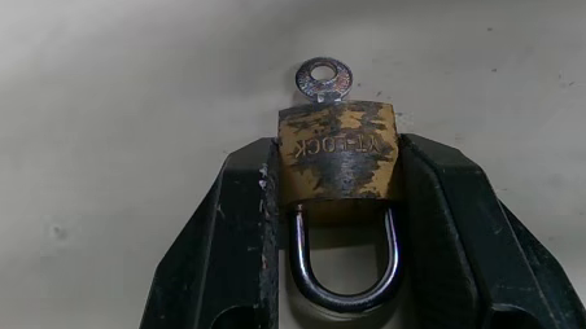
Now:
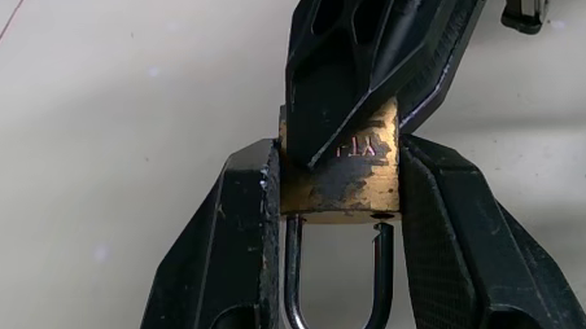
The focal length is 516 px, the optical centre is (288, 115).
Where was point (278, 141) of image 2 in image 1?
on the gripper
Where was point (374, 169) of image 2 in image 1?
moved
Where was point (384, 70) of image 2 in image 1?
moved
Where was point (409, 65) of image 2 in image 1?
moved
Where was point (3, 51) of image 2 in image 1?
out of view
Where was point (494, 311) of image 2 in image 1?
on the gripper
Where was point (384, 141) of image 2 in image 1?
moved
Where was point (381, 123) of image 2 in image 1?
moved
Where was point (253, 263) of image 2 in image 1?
on the gripper
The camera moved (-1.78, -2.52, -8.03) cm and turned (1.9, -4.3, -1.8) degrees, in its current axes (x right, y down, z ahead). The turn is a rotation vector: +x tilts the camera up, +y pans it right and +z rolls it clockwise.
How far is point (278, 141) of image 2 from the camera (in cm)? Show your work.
Match in image 1: it moves with the camera, so can't triangulate
Estimated depth ~ 9.7 cm
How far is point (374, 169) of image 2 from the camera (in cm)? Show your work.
Match in image 1: it moved, so can't triangulate
Estimated depth ~ 9.0 cm
